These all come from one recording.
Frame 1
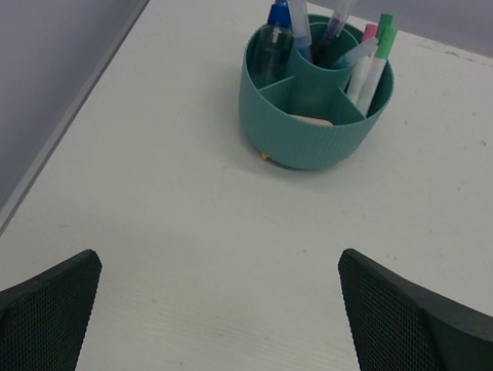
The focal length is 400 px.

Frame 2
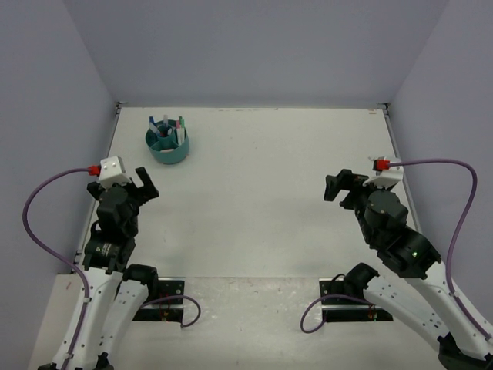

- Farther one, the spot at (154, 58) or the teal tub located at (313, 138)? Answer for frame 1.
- The spot at (154, 58).
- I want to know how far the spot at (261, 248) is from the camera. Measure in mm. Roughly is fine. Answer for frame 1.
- 398 mm.
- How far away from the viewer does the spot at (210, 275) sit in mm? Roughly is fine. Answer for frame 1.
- 378 mm.
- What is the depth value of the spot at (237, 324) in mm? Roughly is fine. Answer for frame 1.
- 358 mm.
